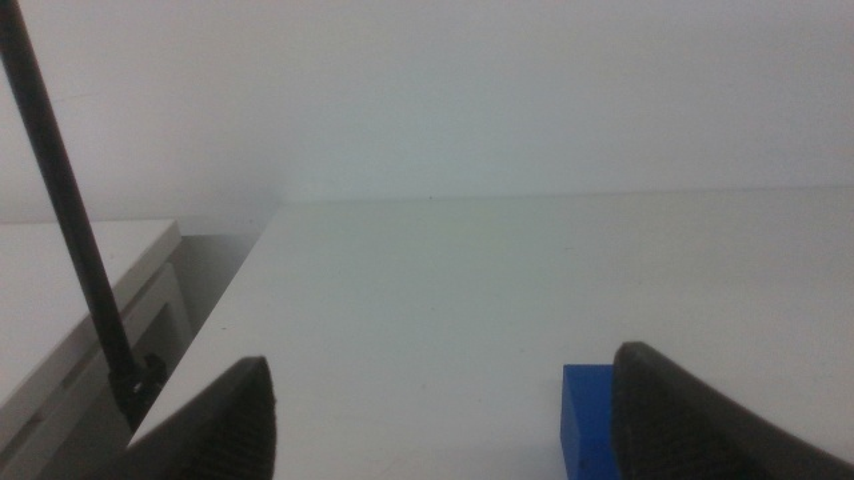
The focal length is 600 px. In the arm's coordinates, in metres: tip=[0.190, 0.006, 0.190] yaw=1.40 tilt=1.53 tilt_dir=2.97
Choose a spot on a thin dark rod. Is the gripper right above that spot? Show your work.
Thin dark rod: pixel (16, 47)
Spot straight below the gripper: below the image
Error right in the image ≈ -0.249 m
Error up in the image ≈ 0.292 m
Image right, in the arm's axes = (cos(yaw), sin(yaw)) = (cos(1.40), sin(1.40)) = (0.170, 0.985)
Image up, in the arm's axes = (-sin(yaw), cos(yaw)) = (-0.985, 0.170)
Move = error right * image right + error up * image up = -0.249 * (0.170, 0.985) + 0.292 * (-0.985, 0.170) = (-0.330, -0.196) m
Target = tip + move = (0.190, 0.006) + (-0.330, -0.196) = (-0.140, -0.190) m
Length of the move = sqrt((-0.330)^2 + (-0.196)^2) = 0.384 m
Lined up (within 0.02 m)? 0.384 >= 0.02, so no
